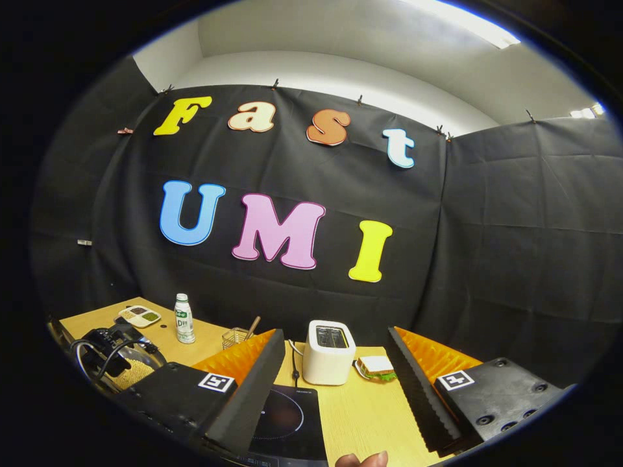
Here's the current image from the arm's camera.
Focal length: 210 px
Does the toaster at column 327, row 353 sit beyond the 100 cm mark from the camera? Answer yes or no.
No.

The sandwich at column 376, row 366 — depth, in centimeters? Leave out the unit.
50.9

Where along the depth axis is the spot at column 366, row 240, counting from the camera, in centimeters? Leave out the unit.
97.9

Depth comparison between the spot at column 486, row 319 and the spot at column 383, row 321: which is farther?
spot at column 383, row 321

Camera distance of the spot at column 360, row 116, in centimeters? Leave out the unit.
105.8

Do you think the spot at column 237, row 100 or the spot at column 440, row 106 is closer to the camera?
spot at column 237, row 100

